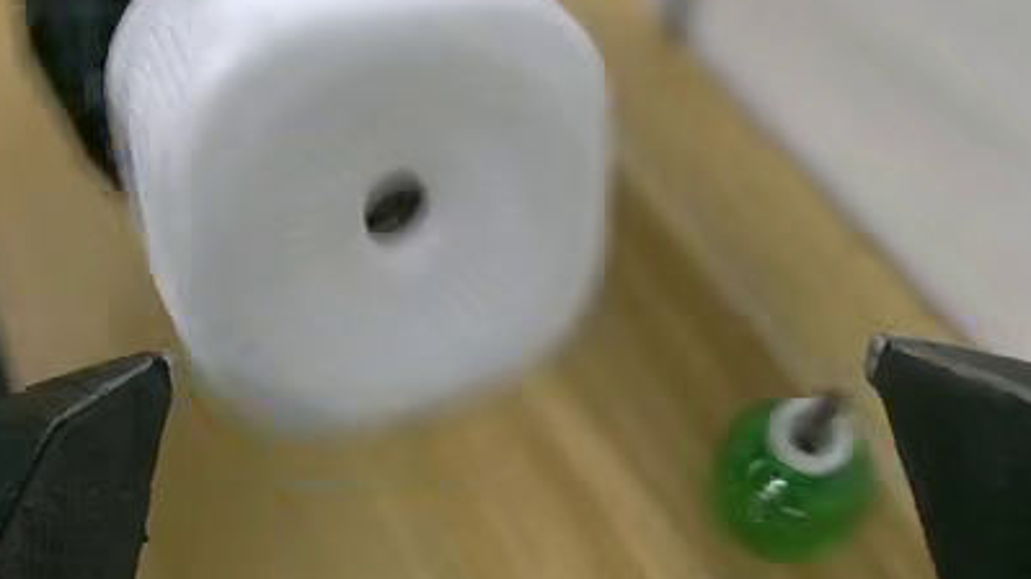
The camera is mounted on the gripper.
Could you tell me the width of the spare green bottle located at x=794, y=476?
Approximately 4.7 cm.
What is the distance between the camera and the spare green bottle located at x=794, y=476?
The camera is 28.5 cm from the spare green bottle located at x=794, y=476.
